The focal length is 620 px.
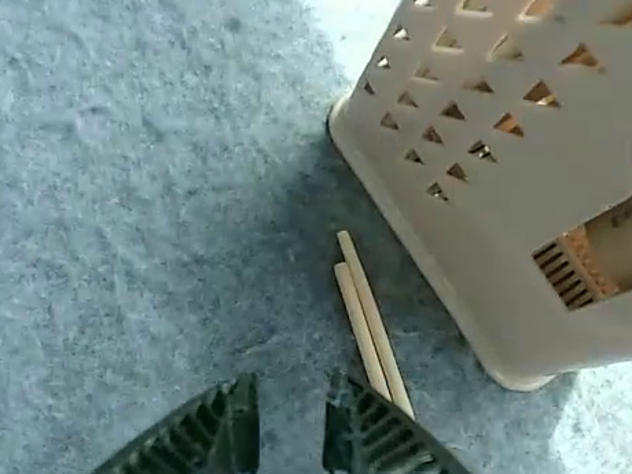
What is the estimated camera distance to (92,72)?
243mm

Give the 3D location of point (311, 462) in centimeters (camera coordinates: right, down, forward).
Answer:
(-0.2, 7.9, 21.3)

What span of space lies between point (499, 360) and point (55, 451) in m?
0.164

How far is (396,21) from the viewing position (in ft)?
0.675

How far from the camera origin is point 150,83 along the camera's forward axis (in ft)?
0.816

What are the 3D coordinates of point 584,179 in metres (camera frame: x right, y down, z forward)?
(0.073, -0.015, 0.172)

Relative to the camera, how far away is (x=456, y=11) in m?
0.180

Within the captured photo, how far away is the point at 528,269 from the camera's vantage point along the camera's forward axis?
0.206 m

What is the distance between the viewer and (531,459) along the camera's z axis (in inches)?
9.35

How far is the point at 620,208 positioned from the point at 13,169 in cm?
19.8

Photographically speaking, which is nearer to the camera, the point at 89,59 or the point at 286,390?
the point at 286,390

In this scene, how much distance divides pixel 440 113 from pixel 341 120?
62 mm

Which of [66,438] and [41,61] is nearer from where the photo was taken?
[66,438]

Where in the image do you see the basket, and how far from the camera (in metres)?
(529, 109), 0.175 metres

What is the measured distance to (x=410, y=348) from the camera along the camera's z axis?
239mm

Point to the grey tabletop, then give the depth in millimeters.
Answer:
[48,219], 218 millimeters

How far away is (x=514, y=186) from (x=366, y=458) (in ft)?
0.389

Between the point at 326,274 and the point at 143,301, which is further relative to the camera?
the point at 326,274

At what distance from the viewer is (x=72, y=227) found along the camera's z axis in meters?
0.219
